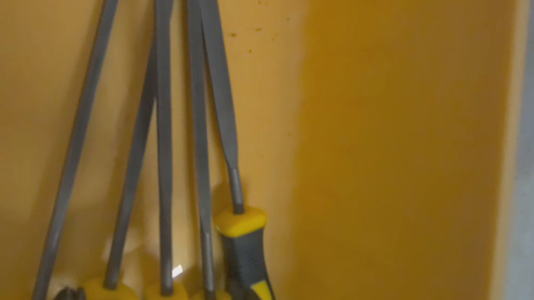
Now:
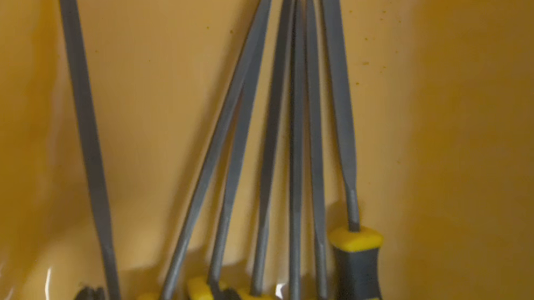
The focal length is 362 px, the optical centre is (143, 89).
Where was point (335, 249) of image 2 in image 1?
[220, 236]
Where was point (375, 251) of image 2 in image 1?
[260, 231]
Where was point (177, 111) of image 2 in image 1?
[34, 83]
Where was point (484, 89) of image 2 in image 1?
[366, 55]
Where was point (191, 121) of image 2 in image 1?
[53, 96]
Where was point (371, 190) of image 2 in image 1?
[259, 167]
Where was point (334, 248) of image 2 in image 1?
[220, 234]
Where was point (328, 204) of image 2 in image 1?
[213, 187]
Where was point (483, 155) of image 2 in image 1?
[364, 125]
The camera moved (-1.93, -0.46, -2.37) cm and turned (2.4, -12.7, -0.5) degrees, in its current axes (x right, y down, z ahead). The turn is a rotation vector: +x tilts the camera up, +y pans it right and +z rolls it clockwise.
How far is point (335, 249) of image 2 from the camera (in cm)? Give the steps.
Match in image 1: (220, 236)
Lens distortion: small, but non-square pixels can throw off triangulation
Estimated depth ≈ 13.4 cm
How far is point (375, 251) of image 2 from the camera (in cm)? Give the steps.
Match in image 1: (260, 231)
Lens distortion: small, but non-square pixels can throw off triangulation
Estimated depth ≈ 13.1 cm
